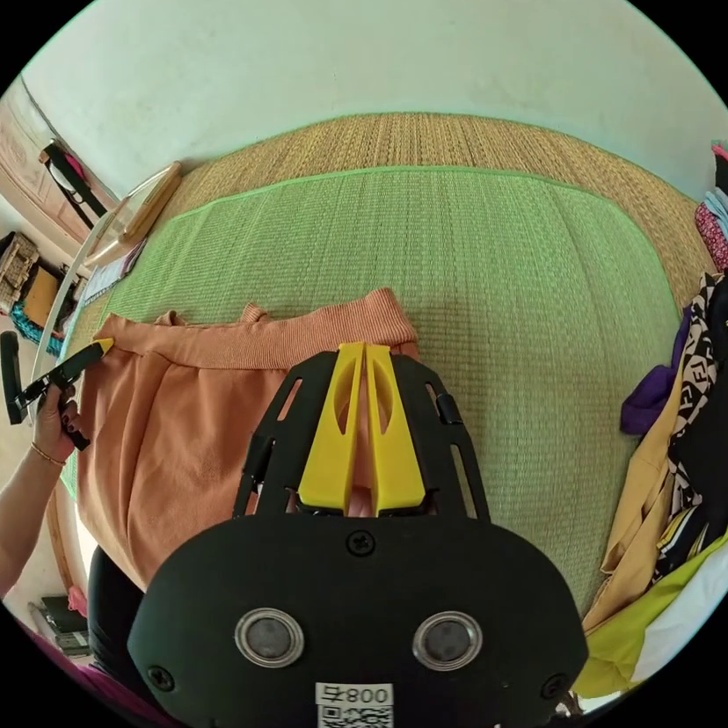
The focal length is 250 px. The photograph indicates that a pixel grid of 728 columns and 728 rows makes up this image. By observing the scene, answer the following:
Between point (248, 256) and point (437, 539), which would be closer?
point (437, 539)

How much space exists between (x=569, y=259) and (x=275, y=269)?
0.424 metres

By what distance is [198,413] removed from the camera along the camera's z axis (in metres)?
0.249

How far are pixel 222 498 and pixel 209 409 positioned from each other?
100mm

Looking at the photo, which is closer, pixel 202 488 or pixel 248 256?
pixel 202 488

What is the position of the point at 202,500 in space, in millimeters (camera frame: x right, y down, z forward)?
(-170, 147, 205)

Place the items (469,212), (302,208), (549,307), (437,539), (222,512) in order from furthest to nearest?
(302,208), (469,212), (549,307), (222,512), (437,539)

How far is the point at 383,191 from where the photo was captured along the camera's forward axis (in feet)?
1.119

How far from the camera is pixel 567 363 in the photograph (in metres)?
0.220

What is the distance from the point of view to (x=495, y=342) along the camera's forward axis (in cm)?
24.5

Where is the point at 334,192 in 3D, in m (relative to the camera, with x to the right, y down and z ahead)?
(-0.050, -0.293, 0.360)

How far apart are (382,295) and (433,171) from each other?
30.7 centimetres

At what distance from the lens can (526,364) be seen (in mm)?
231

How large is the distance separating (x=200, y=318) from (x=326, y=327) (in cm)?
24.8

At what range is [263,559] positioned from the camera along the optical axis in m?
0.042

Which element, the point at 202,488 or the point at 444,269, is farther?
the point at 444,269

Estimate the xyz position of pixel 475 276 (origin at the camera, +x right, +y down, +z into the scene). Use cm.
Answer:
(13.7, -10.6, 27.2)

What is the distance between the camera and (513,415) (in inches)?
8.65

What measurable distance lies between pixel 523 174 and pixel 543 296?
27.4 cm

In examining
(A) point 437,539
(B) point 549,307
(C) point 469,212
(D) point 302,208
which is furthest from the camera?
(D) point 302,208

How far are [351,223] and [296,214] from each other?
0.357 feet

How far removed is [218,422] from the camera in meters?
0.239

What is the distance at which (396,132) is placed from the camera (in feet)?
1.284
